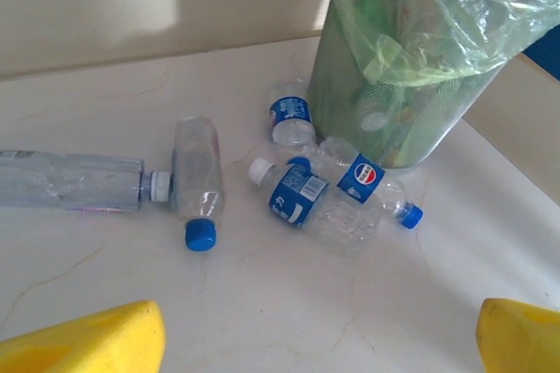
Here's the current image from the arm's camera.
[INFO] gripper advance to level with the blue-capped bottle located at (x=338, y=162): 37.6 cm
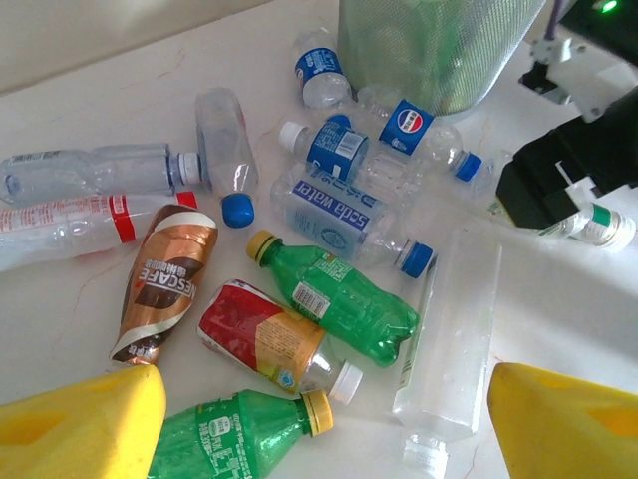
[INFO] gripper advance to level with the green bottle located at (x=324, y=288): 19.9 cm
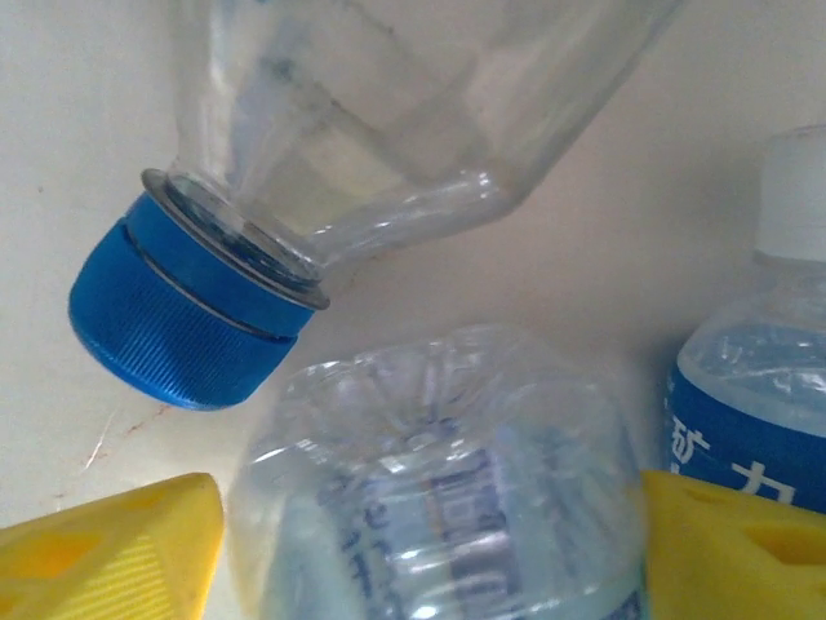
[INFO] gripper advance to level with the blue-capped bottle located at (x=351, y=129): 3.5 cm
